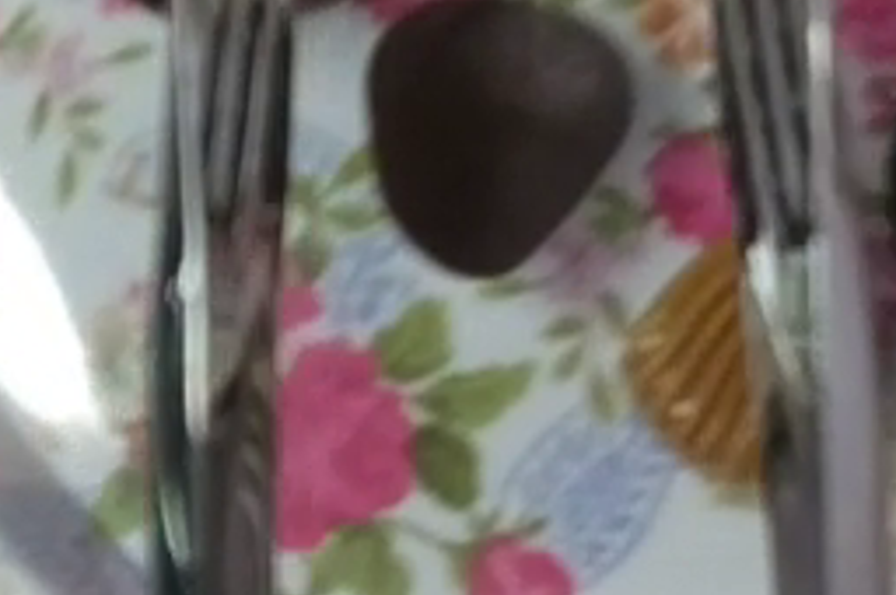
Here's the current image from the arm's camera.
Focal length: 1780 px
* **the dark chocolate at x=502, y=103 est. width:** 30 millimetres
